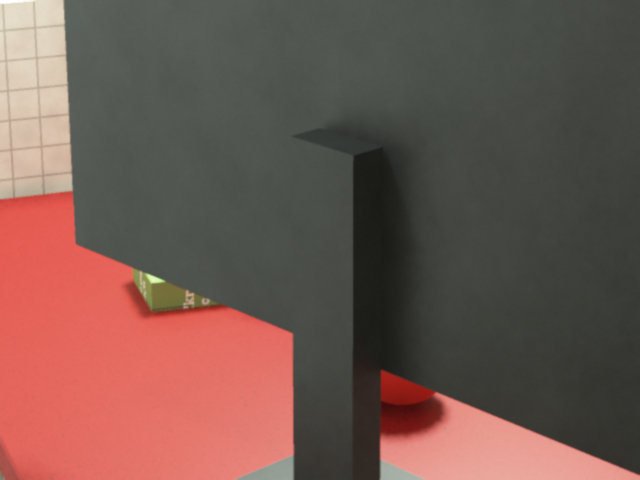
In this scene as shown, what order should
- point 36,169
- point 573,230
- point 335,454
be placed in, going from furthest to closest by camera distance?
point 36,169, point 335,454, point 573,230

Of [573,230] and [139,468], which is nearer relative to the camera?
[573,230]

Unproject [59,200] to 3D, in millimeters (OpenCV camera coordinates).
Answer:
(-260, -39, 1969)

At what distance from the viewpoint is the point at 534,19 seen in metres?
1.081

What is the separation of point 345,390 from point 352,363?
0.070 feet

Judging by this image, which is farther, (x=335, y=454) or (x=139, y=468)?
(x=139, y=468)

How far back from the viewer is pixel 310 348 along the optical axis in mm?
1248

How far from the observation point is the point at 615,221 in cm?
107.3

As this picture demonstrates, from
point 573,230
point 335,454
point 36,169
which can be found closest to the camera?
point 573,230

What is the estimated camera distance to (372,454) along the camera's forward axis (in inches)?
49.45

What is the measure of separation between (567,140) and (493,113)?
5.5 centimetres

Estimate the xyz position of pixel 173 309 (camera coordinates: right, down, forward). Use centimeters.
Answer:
(-12.5, 6.0, 169.3)

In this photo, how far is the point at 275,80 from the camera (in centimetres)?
125.2

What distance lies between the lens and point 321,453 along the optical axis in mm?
1265

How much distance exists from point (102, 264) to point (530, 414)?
2.371 ft

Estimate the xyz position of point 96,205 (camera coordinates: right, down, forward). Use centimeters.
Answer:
(-16.2, -2.5, 142.9)

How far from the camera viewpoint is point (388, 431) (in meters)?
1.466

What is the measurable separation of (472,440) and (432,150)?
0.353 m

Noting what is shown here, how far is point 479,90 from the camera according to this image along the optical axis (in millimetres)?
1124

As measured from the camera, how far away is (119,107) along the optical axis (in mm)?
1380

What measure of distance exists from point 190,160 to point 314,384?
18.7 centimetres

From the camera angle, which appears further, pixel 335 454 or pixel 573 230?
pixel 335 454

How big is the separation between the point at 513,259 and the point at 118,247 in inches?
15.11
